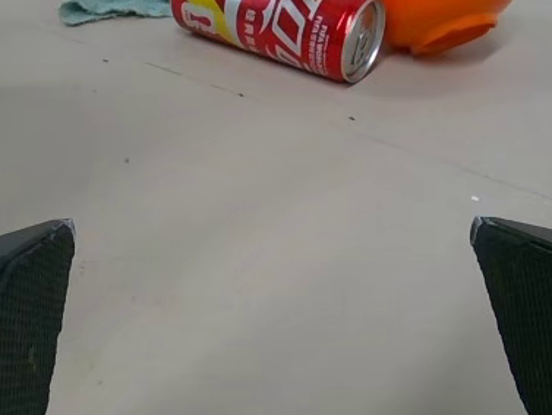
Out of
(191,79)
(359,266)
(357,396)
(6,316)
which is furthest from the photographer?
(191,79)

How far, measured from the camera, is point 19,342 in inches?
2.84

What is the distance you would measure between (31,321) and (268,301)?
0.136m

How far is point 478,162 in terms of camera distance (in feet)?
0.939

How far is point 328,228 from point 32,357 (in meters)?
0.175

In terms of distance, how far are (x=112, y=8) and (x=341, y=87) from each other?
0.201 m

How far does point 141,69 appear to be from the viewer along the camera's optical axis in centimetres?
35.7

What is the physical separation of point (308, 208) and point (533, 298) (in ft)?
0.551

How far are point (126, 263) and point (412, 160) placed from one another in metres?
0.147

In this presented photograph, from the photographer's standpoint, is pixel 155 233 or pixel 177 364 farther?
pixel 155 233

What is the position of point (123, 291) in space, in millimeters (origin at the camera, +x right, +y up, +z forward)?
(-55, -30, 208)

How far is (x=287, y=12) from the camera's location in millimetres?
341

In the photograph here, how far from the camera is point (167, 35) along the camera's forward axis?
1.314 feet

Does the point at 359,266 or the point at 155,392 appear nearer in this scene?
the point at 155,392

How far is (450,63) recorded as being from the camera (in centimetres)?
37.5

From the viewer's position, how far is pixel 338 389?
17.6 centimetres

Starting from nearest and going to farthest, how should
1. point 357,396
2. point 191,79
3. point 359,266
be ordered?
point 357,396 < point 359,266 < point 191,79

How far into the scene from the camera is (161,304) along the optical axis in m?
0.205

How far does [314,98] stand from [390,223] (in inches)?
4.51

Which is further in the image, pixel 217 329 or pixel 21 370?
pixel 217 329

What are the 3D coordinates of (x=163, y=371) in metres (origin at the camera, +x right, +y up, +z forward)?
(-0.035, -0.051, 0.181)

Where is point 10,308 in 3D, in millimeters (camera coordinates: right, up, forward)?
(-33, -13, 70)

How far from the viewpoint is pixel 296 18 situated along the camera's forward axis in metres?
0.339
